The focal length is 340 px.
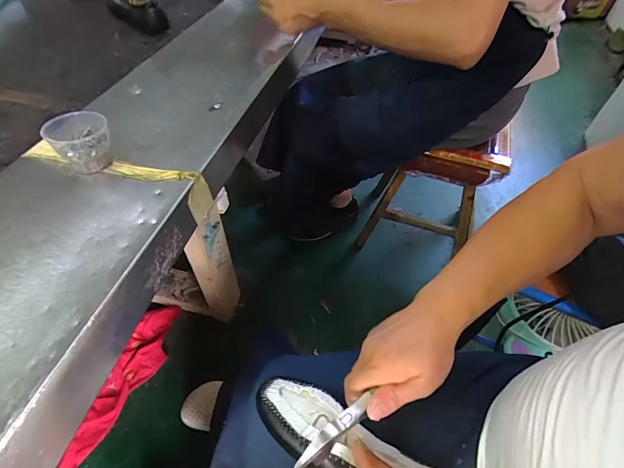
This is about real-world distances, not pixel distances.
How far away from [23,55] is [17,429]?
743 mm

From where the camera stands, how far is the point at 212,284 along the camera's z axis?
32.93 inches

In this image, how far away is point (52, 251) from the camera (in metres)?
0.336

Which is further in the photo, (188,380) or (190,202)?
(188,380)

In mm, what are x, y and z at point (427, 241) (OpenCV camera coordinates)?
(421, 29, 1258)

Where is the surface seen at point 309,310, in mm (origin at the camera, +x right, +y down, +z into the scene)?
(-8, 237, 1060)

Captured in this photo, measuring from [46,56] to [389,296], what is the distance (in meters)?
1.032

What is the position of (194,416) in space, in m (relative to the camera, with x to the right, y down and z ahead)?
(-0.282, 0.436, 0.821)

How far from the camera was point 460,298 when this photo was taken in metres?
0.334

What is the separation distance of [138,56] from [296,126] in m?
0.358

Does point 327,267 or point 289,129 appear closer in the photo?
point 289,129

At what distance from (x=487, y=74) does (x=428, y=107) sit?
0.414ft

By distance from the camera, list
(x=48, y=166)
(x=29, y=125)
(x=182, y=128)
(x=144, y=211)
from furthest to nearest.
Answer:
(x=29, y=125) → (x=182, y=128) → (x=48, y=166) → (x=144, y=211)

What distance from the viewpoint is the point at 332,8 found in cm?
56.0

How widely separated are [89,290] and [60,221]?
102 millimetres

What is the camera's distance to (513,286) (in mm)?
346

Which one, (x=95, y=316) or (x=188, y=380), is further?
(x=188, y=380)

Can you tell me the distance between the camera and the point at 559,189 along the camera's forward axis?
0.342 m

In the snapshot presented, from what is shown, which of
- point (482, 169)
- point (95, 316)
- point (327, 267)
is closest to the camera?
point (95, 316)

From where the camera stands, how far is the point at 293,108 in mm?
850

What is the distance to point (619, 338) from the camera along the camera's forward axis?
0.891ft

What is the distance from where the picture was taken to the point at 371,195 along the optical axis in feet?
4.530

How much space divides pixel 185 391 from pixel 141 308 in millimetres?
668
